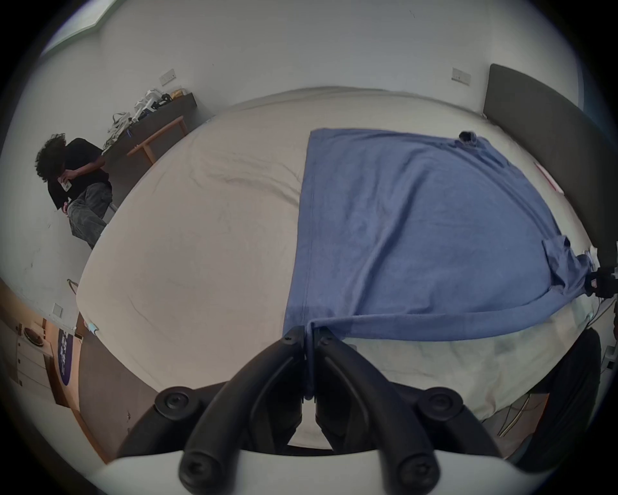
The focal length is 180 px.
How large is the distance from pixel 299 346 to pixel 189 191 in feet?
1.384

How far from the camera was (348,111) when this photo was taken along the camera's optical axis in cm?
54.0

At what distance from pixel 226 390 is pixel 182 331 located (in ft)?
0.630

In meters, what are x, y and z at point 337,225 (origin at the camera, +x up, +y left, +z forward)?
(0.030, -0.037, 0.238)

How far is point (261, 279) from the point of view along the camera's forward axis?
0.209 metres

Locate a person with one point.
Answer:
(73, 180)

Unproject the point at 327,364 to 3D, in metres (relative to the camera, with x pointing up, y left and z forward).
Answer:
(-0.053, -0.009, 0.073)

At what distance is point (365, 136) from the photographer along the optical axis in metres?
0.393

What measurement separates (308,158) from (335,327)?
1.084 ft

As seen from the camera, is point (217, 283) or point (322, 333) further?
point (217, 283)

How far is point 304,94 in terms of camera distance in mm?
813

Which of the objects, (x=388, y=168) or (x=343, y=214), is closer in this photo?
(x=343, y=214)

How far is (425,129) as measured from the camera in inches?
16.78

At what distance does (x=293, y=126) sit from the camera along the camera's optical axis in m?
0.486

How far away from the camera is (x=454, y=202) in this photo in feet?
0.790

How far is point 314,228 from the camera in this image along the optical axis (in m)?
0.240

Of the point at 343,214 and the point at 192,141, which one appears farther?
the point at 192,141

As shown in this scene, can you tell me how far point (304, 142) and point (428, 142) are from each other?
331 mm
